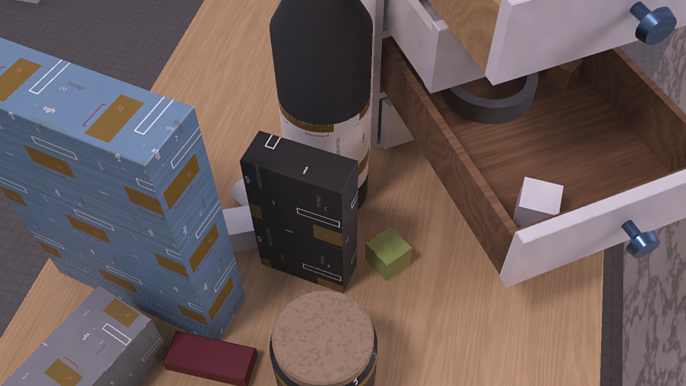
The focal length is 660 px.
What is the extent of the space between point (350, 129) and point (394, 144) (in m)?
0.165

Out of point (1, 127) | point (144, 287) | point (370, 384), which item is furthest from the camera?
point (144, 287)

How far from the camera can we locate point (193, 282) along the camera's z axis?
1.784 feet

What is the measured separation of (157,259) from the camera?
534 mm

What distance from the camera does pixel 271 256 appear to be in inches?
26.33

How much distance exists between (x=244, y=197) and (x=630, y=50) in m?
1.765

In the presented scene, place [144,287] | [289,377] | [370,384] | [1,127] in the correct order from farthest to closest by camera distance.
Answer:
[144,287], [370,384], [289,377], [1,127]

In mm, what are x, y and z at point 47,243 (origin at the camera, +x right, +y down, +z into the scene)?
(-282, 48, 632)

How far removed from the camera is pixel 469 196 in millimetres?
586

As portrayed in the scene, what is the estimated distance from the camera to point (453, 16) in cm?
50.7

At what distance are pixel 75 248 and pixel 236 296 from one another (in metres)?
0.155

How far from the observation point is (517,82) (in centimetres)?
71.6

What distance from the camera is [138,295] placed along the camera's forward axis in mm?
628

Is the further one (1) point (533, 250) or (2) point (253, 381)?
(2) point (253, 381)

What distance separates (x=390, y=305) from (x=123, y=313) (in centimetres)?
25.3

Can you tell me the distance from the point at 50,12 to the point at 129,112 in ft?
6.704

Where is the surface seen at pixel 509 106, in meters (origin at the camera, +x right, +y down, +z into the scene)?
(0.166, -0.087, 0.662)

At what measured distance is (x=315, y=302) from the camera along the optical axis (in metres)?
0.548

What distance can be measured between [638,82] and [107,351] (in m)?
0.547

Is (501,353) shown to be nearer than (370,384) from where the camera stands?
No

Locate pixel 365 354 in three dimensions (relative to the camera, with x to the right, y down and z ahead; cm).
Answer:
(1.8, 12.7, 52.1)

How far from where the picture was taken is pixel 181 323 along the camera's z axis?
2.088ft
